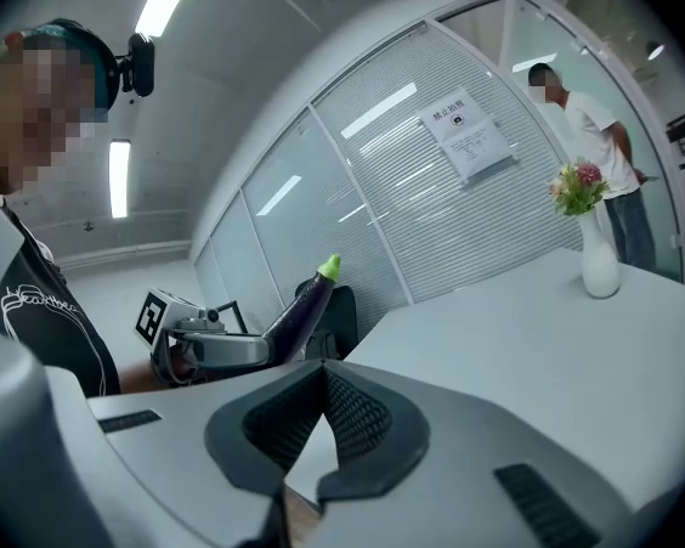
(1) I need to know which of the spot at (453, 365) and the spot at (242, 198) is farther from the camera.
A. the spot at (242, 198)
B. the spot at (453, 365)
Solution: A. the spot at (242, 198)
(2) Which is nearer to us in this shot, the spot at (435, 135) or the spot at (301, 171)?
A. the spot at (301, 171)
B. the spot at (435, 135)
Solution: B. the spot at (435, 135)
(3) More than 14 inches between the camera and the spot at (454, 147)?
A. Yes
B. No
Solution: A. Yes
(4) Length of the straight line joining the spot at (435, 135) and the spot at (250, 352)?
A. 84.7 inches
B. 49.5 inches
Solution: B. 49.5 inches
